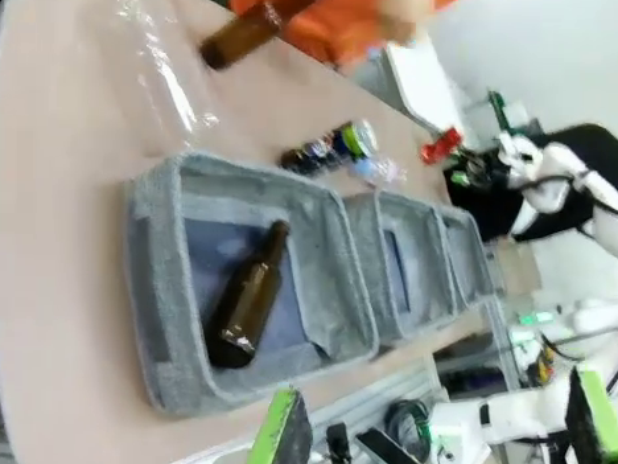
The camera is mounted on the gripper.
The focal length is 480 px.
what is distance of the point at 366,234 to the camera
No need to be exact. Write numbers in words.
Sixty-four centimetres.
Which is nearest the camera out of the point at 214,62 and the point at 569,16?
The point at 214,62.
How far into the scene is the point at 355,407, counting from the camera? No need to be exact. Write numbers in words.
Eighty-nine centimetres.
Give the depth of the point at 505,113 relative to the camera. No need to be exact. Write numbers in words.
Two hundred nine centimetres.
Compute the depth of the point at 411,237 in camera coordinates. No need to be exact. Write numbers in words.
Ninety centimetres.
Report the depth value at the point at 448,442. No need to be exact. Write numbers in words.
One hundred two centimetres.
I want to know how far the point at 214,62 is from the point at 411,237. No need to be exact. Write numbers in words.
Forty-nine centimetres.
